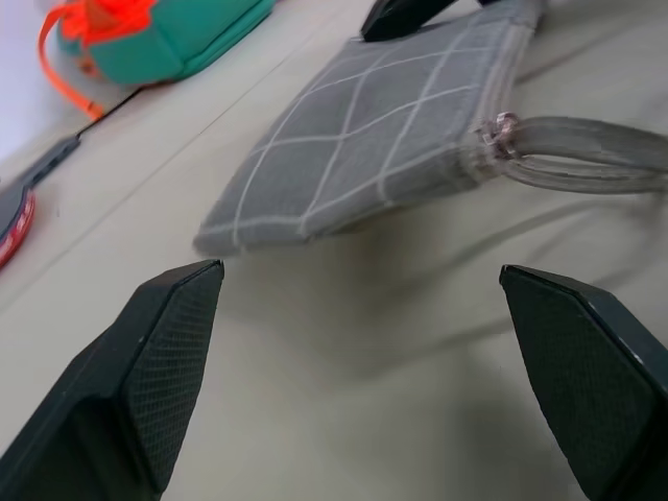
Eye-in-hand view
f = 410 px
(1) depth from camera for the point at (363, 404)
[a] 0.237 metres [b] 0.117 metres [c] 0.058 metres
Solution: [b] 0.117 metres
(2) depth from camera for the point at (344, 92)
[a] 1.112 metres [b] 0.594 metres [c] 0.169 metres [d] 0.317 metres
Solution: [c] 0.169 metres
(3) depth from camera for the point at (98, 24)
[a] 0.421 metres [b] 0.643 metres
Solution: [a] 0.421 metres
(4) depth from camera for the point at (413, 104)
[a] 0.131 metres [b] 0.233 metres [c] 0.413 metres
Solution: [a] 0.131 metres
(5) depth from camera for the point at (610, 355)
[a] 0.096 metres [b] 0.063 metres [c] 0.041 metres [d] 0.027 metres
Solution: [b] 0.063 metres
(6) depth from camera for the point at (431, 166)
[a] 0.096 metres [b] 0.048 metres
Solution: [a] 0.096 metres
